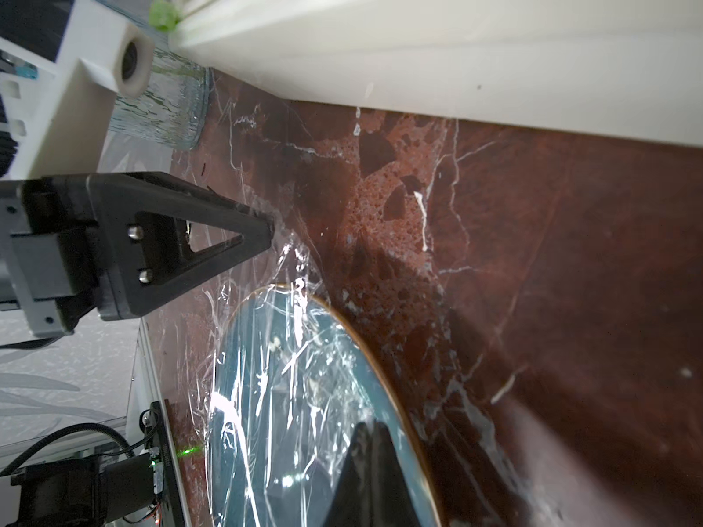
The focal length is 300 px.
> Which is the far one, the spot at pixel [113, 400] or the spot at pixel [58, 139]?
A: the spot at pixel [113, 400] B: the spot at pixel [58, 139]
A
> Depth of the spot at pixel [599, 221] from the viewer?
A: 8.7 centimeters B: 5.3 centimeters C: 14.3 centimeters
A
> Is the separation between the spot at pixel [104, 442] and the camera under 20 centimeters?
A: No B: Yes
A
